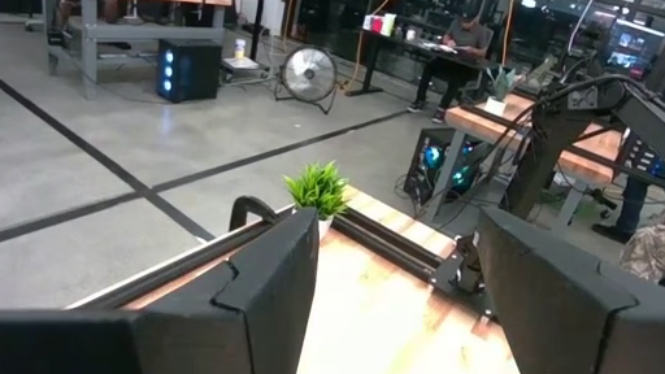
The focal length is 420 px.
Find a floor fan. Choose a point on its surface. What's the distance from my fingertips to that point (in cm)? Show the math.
Where the fingertips would meet: at (401, 229), depth ≈ 11.0 cm
Floor fan: at (309, 68), depth ≈ 473.8 cm
Forward = object depth - fingertip depth = 473.8 - 11.0 = 462.8 cm
Right of the fingertips ≈ -60.7 cm
Down from the fingertips ≈ -100.5 cm
Distance = √(forward² + right² + down²) = √(462.8² + (-60.7)² + (-100.5)²) = 477.5 cm
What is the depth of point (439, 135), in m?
3.00
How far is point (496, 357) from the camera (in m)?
0.70
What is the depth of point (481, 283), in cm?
80.9
